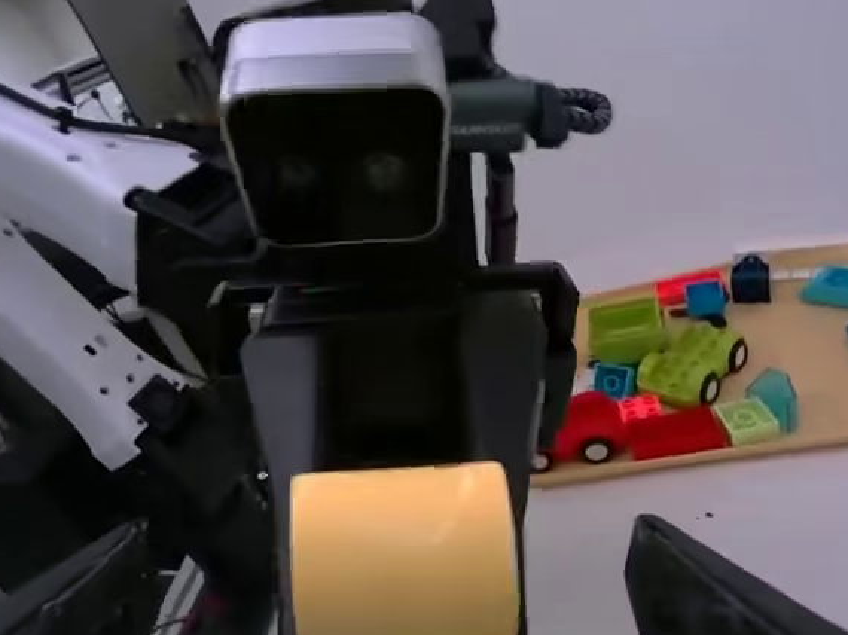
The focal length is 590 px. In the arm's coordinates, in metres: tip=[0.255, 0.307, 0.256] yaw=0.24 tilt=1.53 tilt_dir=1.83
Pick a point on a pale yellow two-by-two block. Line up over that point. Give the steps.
Pale yellow two-by-two block: pixel (405, 576)
Where the gripper would land: (392, 552)
Offset right in the image ≈ 0.005 m
Offset up in the image ≈ -0.013 m
Image right, in the arm's axes = (cos(yaw), sin(yaw)) = (cos(0.24), sin(0.24)) = (0.971, 0.238)
Image up, in the arm's axes = (-sin(yaw), cos(yaw)) = (-0.238, 0.971)
Move = offset right · image right + offset up · image up = 0.005 · (0.971, 0.238) + (-0.013) · (-0.238, 0.971) = (0.008, -0.011) m
Goal = tip + move = (0.255, 0.307) + (0.008, -0.011) = (0.263, 0.296) m
Distance to move = √(0.008² + (-0.011)²) = 0.014 m
Lined up to begin with (within 0.02 m)? 0.014 < 0.02, so yes
